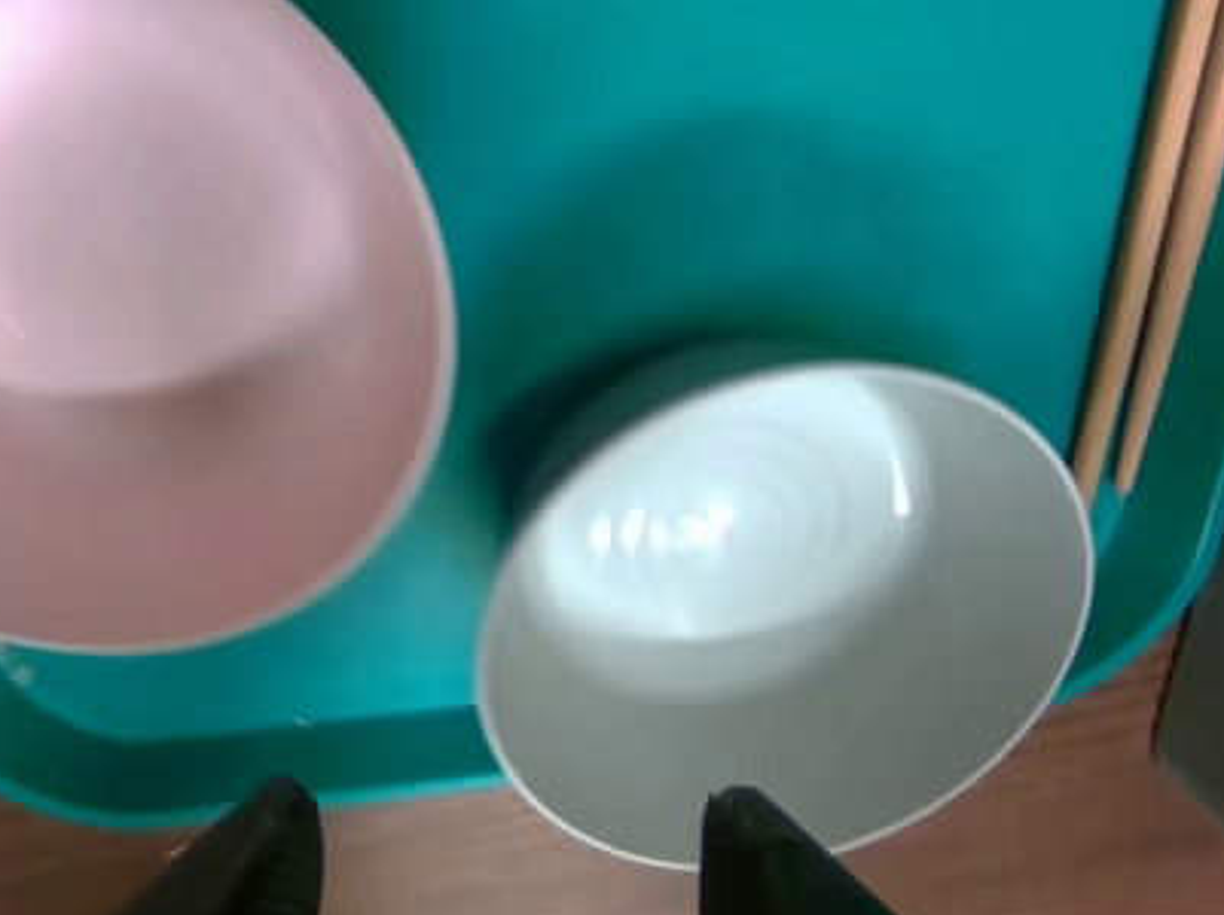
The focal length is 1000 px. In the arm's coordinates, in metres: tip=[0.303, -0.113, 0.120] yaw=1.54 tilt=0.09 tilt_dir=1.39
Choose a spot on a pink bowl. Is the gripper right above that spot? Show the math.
Pink bowl: pixel (19, 248)
Going straight down, the gripper lands at: (459, 363)
Gap right in the image ≈ -0.081 m
Gap up in the image ≈ 0.028 m
Image right, in the arm's axes = (cos(yaw), sin(yaw)) = (cos(1.54), sin(1.54)) = (0.031, 1.000)
Image up, in the arm's axes = (-sin(yaw), cos(yaw)) = (-1.000, 0.031)
Move = gap right × image right + gap up × image up = -0.081 × (0.031, 1.000) + 0.028 × (-1.000, 0.031) = (-0.031, -0.080) m
New position = tip + move = (0.303, -0.113) + (-0.031, -0.080) = (0.272, -0.193) m
Length of the move = √((-0.031)² + (-0.080)²) = 0.086 m
Lined up (within 0.02 m)? 0.086 ≥ 0.02, so no
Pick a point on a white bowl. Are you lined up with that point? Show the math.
White bowl: pixel (789, 614)
Going straight down, the gripper lands at: (459, 363)
Gap right in the image ≈ 0.080 m
Gap up in the image ≈ -0.067 m
Image right, in the arm's axes = (cos(yaw), sin(yaw)) = (cos(1.54), sin(1.54)) = (0.031, 1.000)
Image up, in the arm's axes = (-sin(yaw), cos(yaw)) = (-1.000, 0.031)
Move = gap right × image right + gap up × image up = 0.080 × (0.031, 1.000) + (-0.067) × (-1.000, 0.031) = (0.069, 0.078) m
New position = tip + move = (0.303, -0.113) + (0.069, 0.078) = (0.372, -0.035) m
Length of the move = √(0.069² + 0.078²) = 0.104 m
Lined up (within 0.02 m)? 0.104 ≥ 0.02, so no
